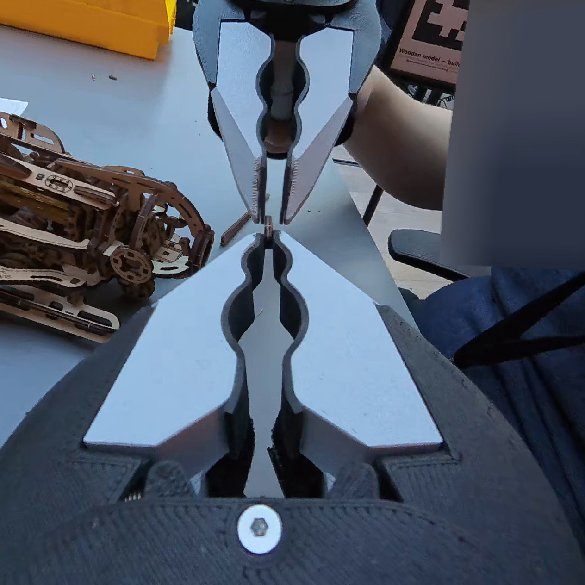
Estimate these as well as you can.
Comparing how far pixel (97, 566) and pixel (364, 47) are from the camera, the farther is pixel (364, 47).
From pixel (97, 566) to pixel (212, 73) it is 17.6 cm.
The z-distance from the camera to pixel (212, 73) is 16.1 cm.
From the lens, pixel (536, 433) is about 23.1 cm away.
